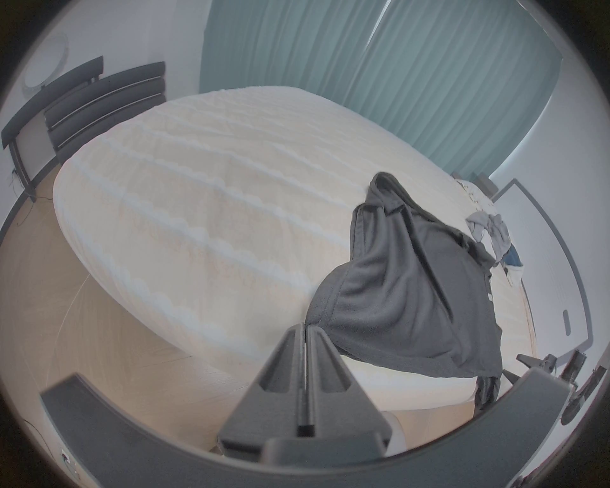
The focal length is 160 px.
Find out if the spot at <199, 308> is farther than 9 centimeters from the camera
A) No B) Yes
B
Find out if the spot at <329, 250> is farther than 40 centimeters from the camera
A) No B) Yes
A
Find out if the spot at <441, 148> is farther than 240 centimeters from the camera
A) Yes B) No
B
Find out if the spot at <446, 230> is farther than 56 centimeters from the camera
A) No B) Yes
A
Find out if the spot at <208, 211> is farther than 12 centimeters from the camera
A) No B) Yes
B
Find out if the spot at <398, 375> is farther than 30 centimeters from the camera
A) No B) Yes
A
